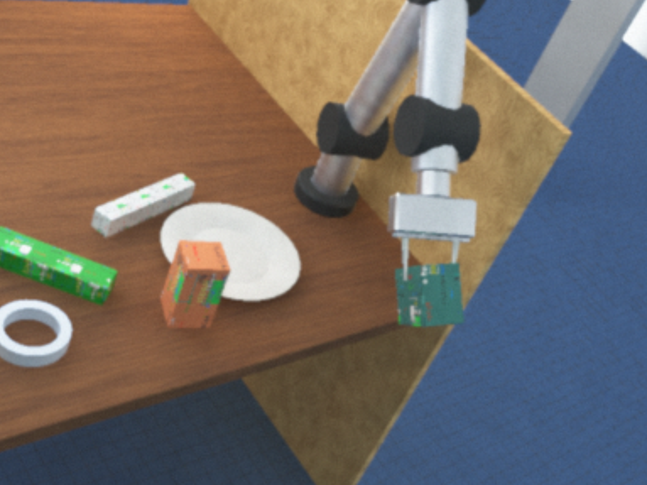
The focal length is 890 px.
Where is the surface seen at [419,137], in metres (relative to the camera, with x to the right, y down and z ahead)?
(0.151, -0.165, 1.396)

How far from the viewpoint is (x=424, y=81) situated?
142.4 centimetres

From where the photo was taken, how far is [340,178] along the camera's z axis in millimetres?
1736

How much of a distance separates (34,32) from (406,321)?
1022 millimetres

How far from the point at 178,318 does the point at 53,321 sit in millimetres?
181

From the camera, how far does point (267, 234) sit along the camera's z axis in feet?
5.382

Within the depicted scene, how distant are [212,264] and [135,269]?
18.6 cm

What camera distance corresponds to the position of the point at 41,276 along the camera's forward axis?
4.513 feet

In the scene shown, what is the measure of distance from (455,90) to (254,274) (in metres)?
0.467

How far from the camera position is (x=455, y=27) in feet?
4.627

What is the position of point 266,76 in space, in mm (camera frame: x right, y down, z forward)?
(-129, -376, 2051)

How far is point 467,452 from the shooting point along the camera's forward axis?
7.877ft

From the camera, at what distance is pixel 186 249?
4.449ft

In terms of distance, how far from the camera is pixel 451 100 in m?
1.417

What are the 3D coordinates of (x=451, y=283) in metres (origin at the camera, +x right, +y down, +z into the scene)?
(0.197, 0.062, 1.355)

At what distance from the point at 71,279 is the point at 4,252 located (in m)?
0.103

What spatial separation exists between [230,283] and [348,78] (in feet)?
1.820

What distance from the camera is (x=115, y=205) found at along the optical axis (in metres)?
1.519
